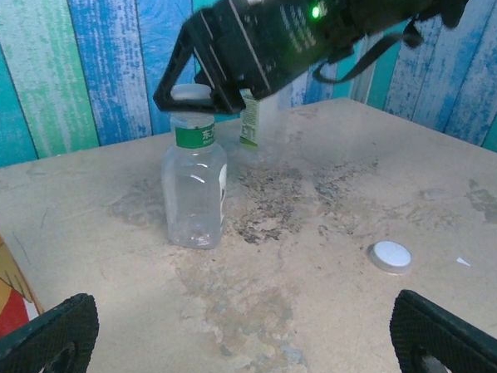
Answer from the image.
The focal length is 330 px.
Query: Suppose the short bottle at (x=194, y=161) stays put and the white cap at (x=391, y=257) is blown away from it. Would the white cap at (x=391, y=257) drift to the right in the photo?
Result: yes
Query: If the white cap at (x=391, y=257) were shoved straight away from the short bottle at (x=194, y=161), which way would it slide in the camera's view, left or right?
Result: right
